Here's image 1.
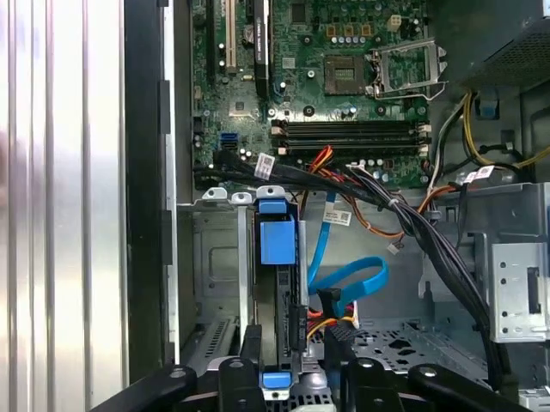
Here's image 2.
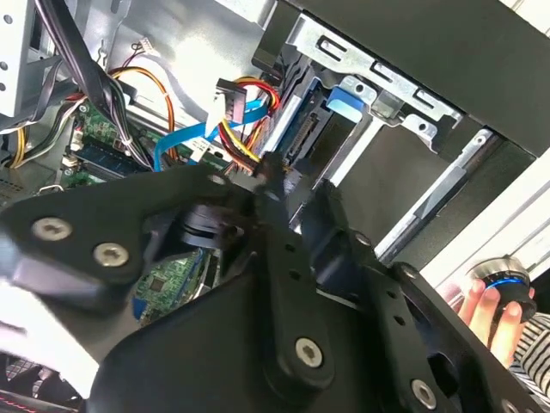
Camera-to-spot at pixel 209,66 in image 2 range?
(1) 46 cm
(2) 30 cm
(2) 30 cm
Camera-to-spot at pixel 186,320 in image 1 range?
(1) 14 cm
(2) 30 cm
(2) 30 cm
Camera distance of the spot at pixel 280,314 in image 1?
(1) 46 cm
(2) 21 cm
(2) 21 cm
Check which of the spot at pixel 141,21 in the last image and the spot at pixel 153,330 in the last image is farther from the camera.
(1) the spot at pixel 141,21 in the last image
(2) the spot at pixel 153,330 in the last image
(1) the spot at pixel 141,21 in the last image
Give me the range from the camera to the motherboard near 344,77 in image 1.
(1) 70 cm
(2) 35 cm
(2) 35 cm
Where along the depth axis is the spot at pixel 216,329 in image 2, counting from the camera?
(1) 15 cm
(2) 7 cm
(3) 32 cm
(2) 7 cm
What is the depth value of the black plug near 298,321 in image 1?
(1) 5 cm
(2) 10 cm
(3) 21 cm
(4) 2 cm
(3) 21 cm
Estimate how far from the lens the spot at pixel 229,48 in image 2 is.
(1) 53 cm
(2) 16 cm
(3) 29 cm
(3) 29 cm
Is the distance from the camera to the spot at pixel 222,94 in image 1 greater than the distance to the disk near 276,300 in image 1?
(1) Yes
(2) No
(1) Yes
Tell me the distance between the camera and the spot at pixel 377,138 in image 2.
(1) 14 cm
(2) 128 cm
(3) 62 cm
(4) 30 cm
(4) 30 cm
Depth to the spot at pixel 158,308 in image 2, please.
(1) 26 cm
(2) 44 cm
(2) 44 cm
